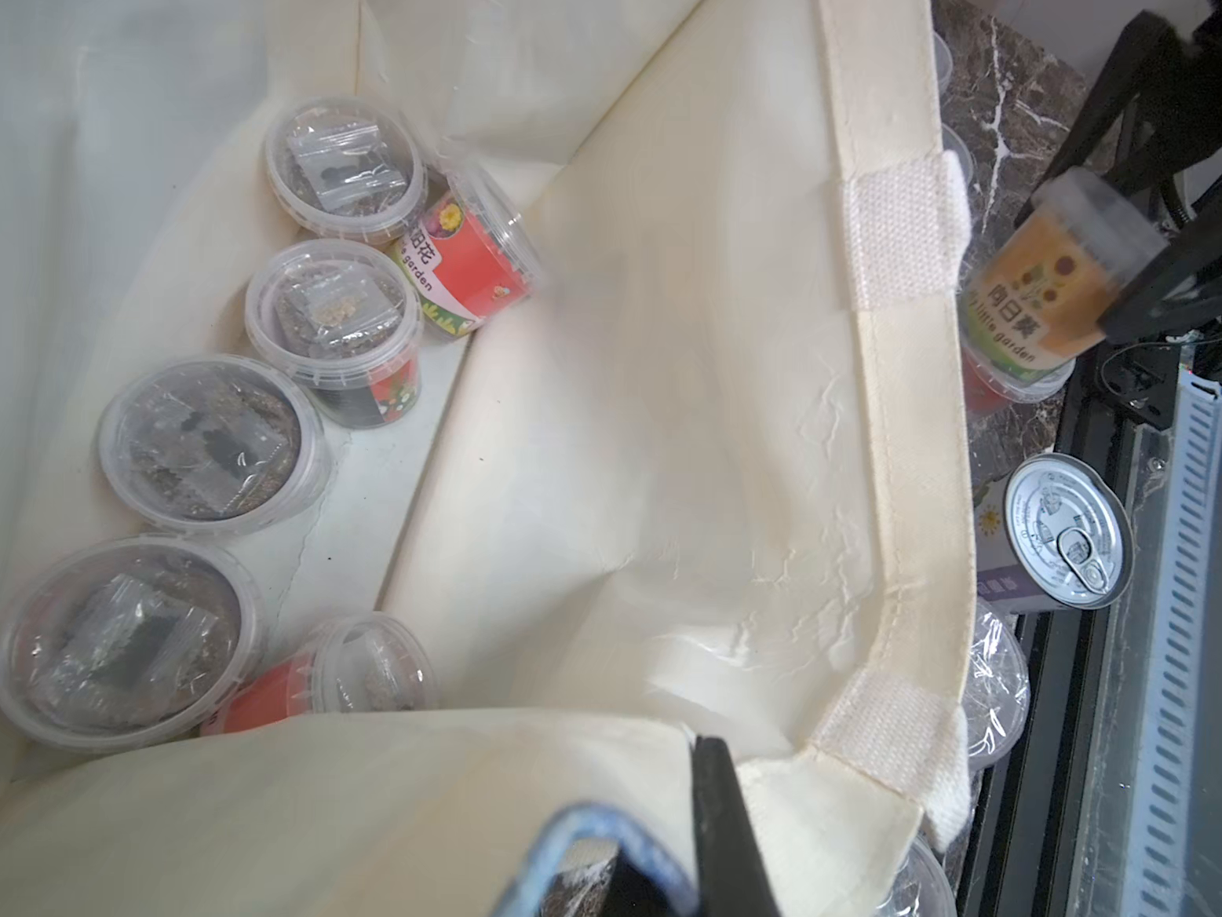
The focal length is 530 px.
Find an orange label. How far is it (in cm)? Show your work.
Location: (1038, 295)
Edges: (993, 259), (1084, 350)
Size in pixels = √((1084 − 993)² + (350 − 259)²) = 129 px
True size ≈ 5.2 cm
Depth = focal length × true size ÷ size in pixels = 530 × 5.2 ÷ 129 = 21.4 cm
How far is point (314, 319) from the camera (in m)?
0.234
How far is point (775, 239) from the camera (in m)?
0.183
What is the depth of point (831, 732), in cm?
14.1
